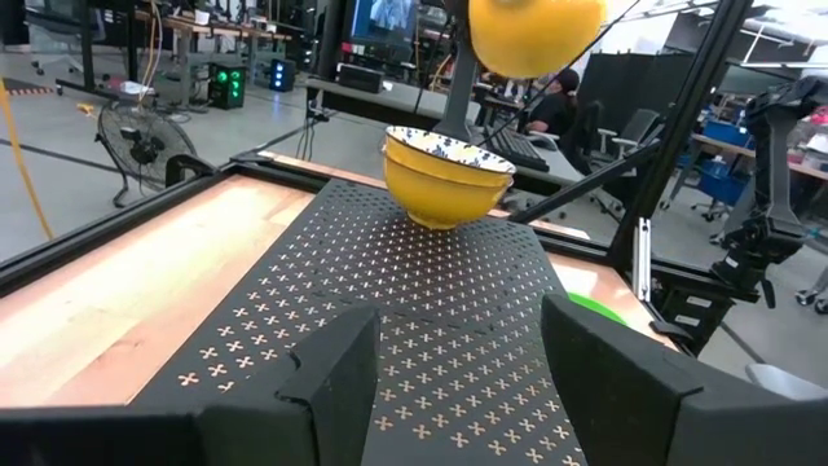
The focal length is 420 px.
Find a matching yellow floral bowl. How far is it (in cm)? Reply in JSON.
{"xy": [445, 175], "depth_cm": 33.5}
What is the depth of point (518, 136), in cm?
139.0
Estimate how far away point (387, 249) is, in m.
0.324
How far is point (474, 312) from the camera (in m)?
0.274
